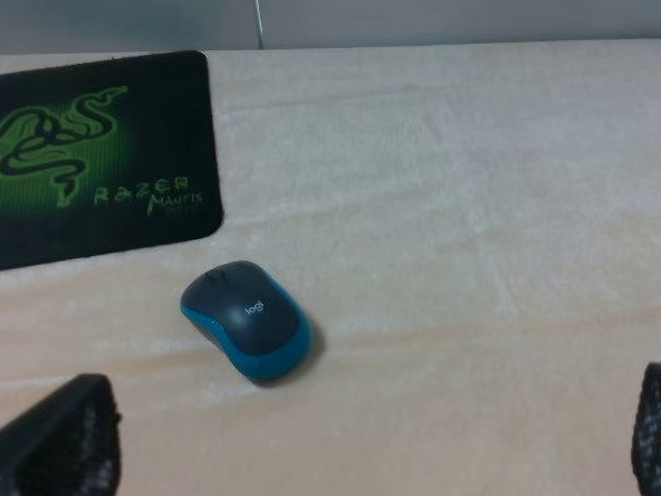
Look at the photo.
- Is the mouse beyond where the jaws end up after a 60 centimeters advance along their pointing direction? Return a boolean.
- false
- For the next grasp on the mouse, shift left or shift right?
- left
